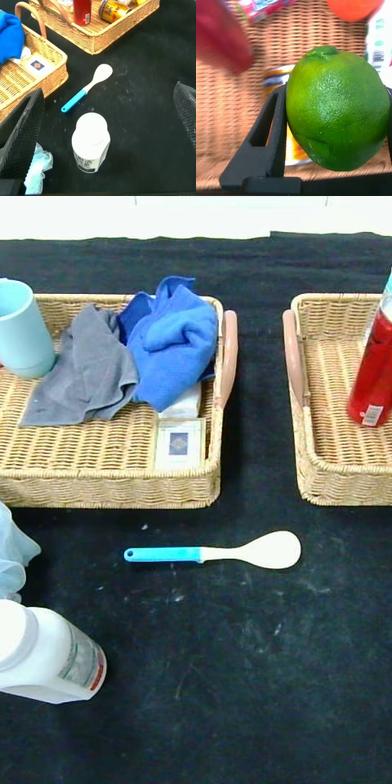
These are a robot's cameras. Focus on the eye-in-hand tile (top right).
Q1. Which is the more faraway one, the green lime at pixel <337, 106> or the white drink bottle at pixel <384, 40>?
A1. The white drink bottle is deeper.

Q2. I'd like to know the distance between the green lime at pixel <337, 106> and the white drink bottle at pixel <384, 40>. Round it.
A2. About 16 centimetres, straight-line.

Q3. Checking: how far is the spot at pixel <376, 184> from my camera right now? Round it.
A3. 23 centimetres or so.

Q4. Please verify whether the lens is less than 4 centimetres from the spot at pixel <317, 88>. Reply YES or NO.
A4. NO

